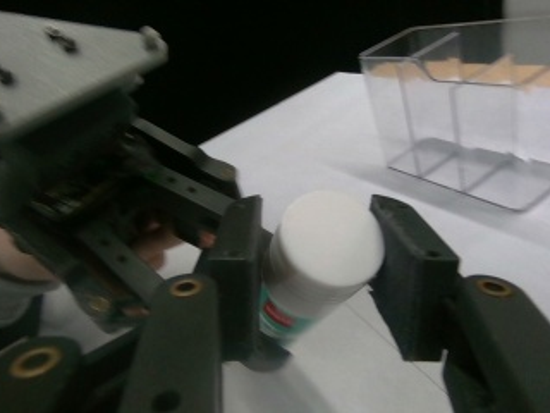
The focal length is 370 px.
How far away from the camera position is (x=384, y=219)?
0.294 feet

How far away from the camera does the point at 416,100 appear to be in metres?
0.251

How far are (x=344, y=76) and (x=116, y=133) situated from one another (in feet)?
1.708

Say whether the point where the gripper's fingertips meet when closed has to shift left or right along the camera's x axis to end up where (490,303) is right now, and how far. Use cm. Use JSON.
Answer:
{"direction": "right", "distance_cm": 2.6}

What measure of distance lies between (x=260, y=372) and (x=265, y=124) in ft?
1.282

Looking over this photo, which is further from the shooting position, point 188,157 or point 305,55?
point 305,55

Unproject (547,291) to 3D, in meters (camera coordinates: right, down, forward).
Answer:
(0.136, 0.042, 0.181)

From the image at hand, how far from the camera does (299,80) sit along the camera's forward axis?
117.6 cm

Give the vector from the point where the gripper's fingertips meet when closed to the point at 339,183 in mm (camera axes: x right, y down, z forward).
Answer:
(48, -30, 227)

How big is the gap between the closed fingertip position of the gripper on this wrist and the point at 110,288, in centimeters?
7.7

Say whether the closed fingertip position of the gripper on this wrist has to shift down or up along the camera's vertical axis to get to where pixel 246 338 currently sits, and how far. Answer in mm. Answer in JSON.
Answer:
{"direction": "down", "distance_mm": 18}

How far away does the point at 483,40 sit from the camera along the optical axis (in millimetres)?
246

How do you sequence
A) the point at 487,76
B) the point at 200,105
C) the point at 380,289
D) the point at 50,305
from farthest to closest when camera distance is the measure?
the point at 200,105, the point at 50,305, the point at 487,76, the point at 380,289

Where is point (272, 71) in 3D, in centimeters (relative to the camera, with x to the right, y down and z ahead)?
(-0.7, -40.5, 112.0)

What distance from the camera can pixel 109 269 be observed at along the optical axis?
0.452 feet

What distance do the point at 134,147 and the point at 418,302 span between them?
0.131 metres

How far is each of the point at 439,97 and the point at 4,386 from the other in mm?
247

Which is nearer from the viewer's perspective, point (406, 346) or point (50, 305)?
point (406, 346)

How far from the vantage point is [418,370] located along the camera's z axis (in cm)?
17.4

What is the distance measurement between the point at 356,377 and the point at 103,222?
0.138m

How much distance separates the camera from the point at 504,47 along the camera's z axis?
9.32 inches

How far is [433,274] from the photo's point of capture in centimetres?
7.1

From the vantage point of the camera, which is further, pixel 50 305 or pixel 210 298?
pixel 50 305

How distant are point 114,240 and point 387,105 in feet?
0.728

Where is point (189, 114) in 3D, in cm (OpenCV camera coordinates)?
(-23.5, -25.4, 103.6)

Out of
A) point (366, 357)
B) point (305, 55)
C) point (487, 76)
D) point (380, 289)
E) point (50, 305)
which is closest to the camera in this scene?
point (380, 289)

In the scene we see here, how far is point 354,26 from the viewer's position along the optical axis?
1.218 metres
